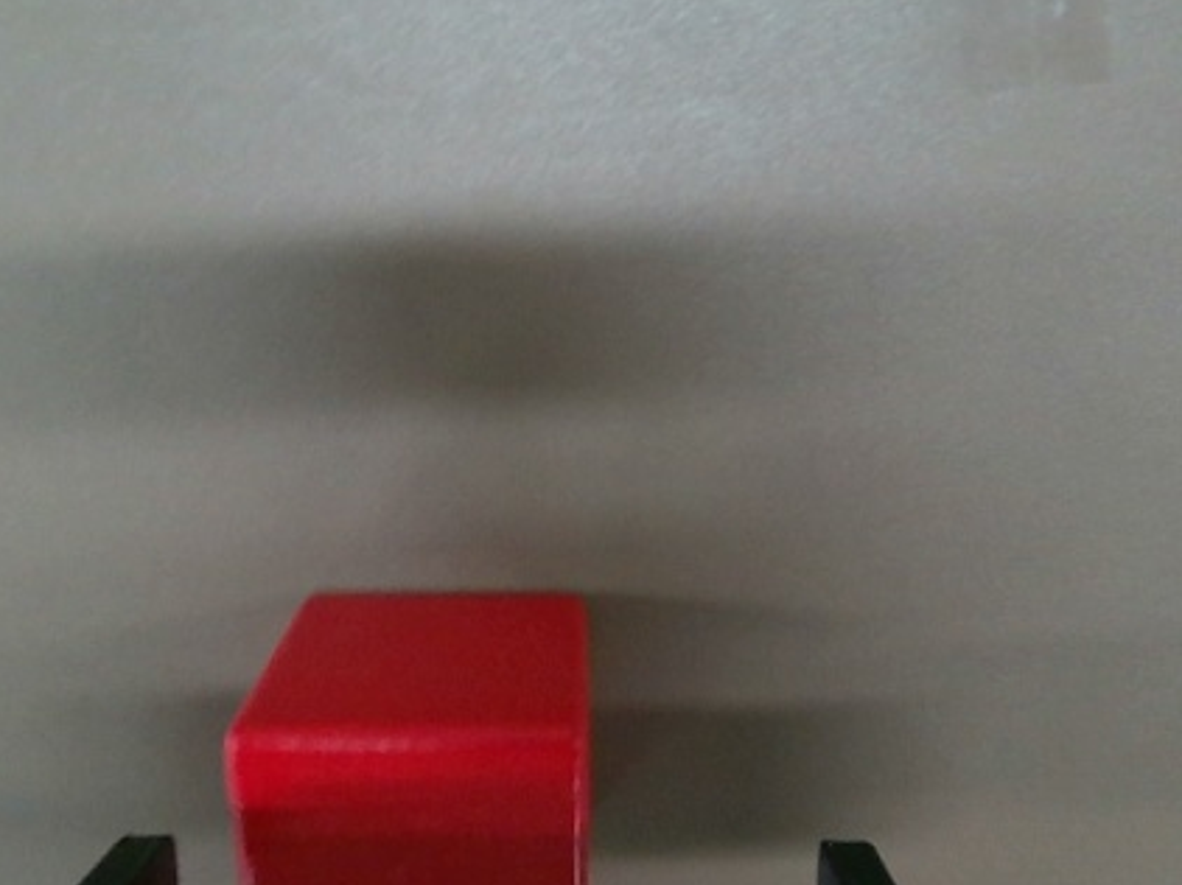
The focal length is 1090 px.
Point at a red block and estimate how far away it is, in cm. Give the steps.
Location: (407, 771)
Opposite edges: (233, 807), (586, 807)
Span in pixels = 586 - 233 = 353 px
Physical span ~ 4.6 cm
Depth = focal length * physical span / span in pixels = 1090 * 4.6 / 353 = 14.2 cm
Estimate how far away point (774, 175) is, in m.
0.167
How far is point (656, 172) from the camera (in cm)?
16.7
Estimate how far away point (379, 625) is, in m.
0.171
